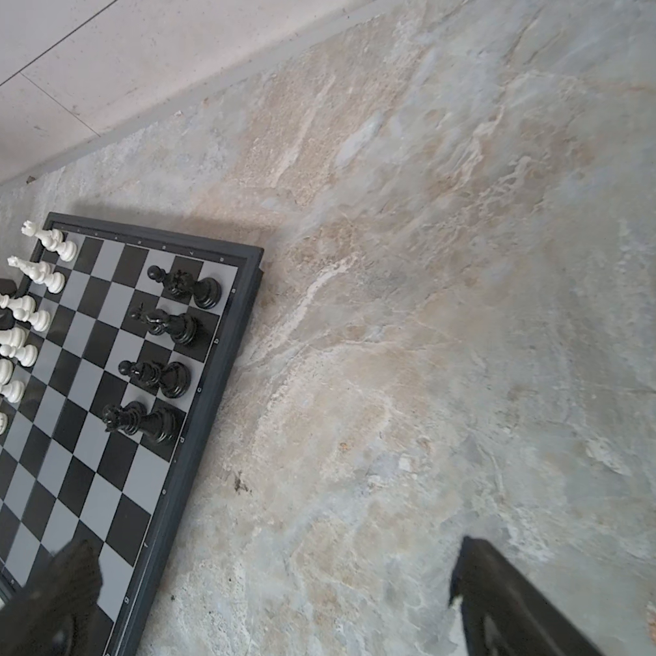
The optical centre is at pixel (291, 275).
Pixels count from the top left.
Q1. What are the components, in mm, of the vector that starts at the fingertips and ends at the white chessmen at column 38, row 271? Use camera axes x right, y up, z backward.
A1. (-193, 83, -268)

